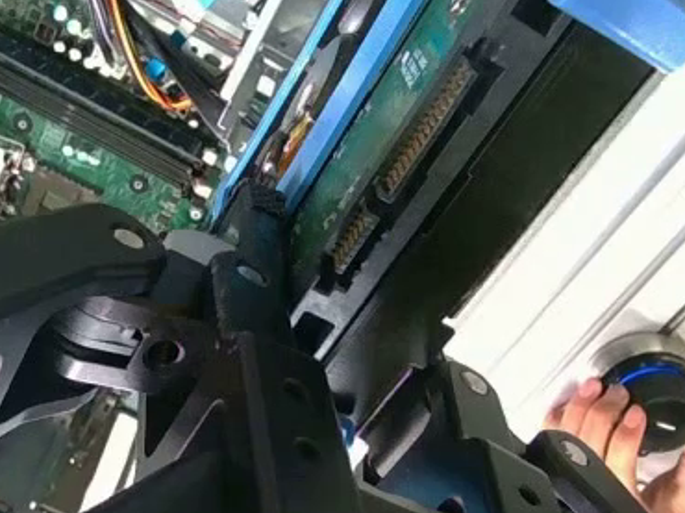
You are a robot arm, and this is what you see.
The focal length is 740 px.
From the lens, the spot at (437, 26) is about 13 centimetres away.
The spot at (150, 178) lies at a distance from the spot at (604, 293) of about 30 centimetres.
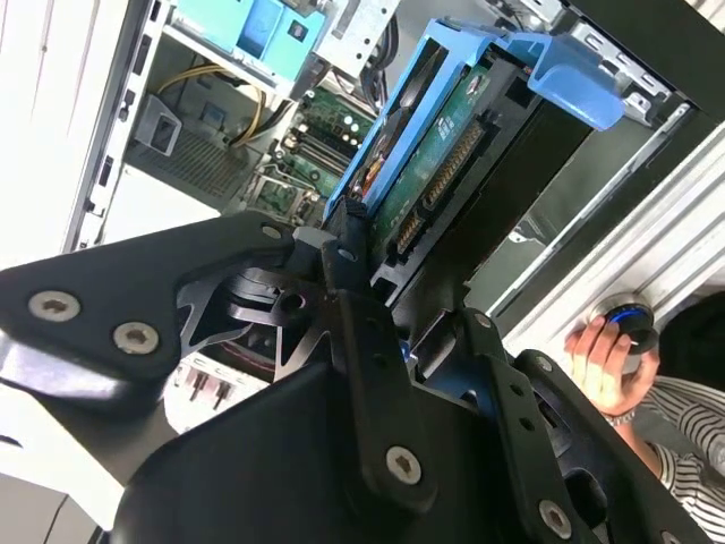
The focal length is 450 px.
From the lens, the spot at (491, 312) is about 38 centimetres away.
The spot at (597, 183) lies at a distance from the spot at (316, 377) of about 36 centimetres.
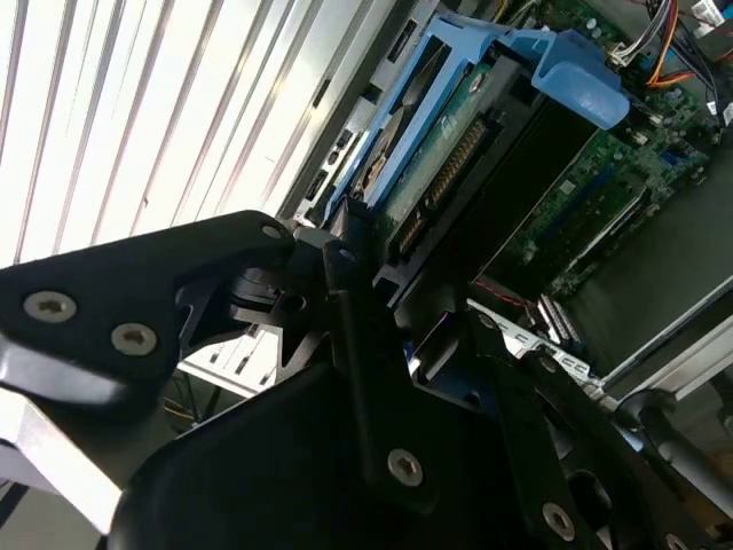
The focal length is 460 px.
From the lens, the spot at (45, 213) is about 54 centimetres away.
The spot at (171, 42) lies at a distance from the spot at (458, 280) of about 44 centimetres.
